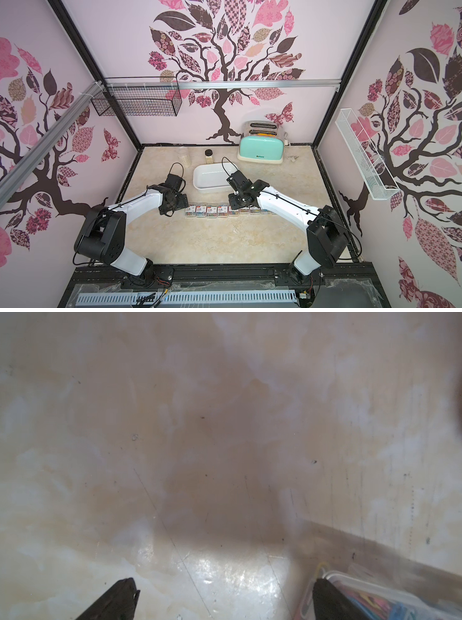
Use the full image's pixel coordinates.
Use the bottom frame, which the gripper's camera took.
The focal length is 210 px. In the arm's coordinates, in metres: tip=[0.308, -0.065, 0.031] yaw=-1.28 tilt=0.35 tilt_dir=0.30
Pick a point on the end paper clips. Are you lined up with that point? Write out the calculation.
End paper clips: at (411, 619)
Where the gripper would land: (218, 568)
Gap right in the picture ≈ 0.087 m
Gap up in the picture ≈ -0.010 m
Picture right, in the arm's axes = (cos(yaw), sin(yaw)) = (cos(-1.28), sin(-1.28)) = (0.287, -0.958)
Picture up, in the arm's axes = (-sin(yaw), cos(yaw)) = (0.958, 0.287)
Move = gap right · picture right + gap up · picture up = 0.087 · (0.287, -0.958) + (-0.010) · (0.958, 0.287) = (0.015, -0.086) m
New position = tip + move = (0.308, -0.065) + (0.015, -0.086) = (0.323, -0.151) m
Length of the move = √(0.015² + (-0.086)²) = 0.087 m
Lined up (within 0.02 m)? 0.087 ≥ 0.02, so no
